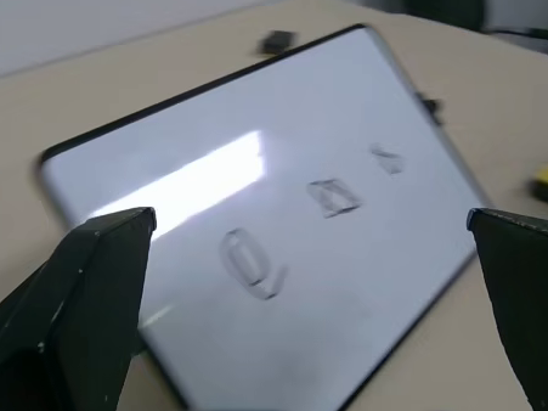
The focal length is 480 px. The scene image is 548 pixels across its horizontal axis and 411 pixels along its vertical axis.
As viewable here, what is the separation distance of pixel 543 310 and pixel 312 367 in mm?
190

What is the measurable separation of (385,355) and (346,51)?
206 mm

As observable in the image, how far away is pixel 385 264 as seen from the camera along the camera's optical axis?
0.982ft

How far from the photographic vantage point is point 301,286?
0.263 metres

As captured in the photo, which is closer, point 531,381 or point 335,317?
point 531,381

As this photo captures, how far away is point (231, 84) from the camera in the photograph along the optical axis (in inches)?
10.94

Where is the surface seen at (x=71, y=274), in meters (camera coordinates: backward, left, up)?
(-0.067, 0.028, -0.010)

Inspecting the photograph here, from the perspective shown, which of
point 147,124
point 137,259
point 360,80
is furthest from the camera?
point 360,80

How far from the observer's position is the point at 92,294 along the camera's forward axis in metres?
0.070

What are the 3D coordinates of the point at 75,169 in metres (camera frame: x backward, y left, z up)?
(-0.216, 0.089, 0.016)

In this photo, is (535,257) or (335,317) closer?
(535,257)

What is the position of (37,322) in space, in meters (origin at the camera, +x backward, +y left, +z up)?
(-0.061, 0.030, -0.015)

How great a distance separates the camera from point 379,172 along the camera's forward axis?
0.321 metres

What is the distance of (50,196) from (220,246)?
8.3cm

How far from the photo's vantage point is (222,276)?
0.240 metres

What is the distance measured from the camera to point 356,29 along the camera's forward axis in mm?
352

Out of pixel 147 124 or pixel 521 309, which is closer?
pixel 521 309

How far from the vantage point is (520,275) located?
8.6 centimetres

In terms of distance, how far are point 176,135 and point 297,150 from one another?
0.076 m

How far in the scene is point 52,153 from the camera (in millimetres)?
213

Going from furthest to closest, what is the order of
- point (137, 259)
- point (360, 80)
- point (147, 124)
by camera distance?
point (360, 80), point (147, 124), point (137, 259)
